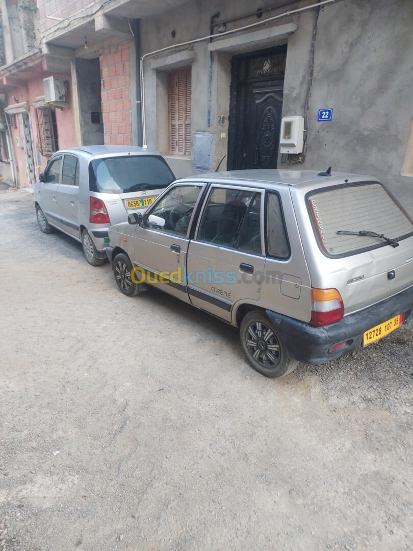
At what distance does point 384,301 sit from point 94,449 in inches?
95.0

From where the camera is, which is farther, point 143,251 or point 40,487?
point 143,251

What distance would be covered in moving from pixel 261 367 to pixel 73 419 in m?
1.54

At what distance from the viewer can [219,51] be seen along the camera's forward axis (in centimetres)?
681

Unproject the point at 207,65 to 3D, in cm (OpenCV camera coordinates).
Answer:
(2, -391, 704)

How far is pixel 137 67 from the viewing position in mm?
8852

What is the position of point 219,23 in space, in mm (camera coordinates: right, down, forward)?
(229, -4441, 6680)

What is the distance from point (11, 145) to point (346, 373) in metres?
18.9

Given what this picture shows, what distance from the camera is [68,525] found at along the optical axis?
202 cm

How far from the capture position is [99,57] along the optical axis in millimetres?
10633

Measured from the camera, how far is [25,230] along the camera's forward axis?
27.9ft

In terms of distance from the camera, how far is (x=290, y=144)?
5.71 m

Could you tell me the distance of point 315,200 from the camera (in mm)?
2814

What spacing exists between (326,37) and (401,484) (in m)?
5.38

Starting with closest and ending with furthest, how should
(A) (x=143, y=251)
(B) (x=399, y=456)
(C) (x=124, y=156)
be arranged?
(B) (x=399, y=456) → (A) (x=143, y=251) → (C) (x=124, y=156)

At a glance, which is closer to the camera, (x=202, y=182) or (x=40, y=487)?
(x=40, y=487)

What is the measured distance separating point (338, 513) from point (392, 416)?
98 centimetres

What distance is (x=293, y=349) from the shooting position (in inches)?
110

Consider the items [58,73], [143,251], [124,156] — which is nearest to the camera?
[143,251]

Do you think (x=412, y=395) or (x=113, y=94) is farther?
(x=113, y=94)

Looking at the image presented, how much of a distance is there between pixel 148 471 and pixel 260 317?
4.65 feet

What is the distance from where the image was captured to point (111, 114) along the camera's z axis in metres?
10.1

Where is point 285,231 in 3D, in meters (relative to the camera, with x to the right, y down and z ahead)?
(0.58, -0.32, 2.79)
